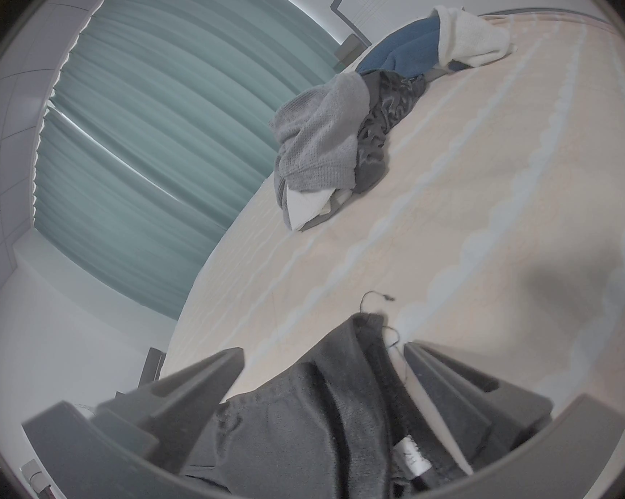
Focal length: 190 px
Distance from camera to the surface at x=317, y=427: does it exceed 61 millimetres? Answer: yes
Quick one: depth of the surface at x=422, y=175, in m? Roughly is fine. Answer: Somewhere near 0.15 metres.
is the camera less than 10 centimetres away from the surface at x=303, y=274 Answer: no
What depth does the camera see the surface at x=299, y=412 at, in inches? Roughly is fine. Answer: I'd say 4 inches.
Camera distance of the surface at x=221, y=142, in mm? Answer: I'd estimate 1153 millimetres.
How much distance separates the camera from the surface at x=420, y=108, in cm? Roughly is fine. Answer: About 21 centimetres from the camera.
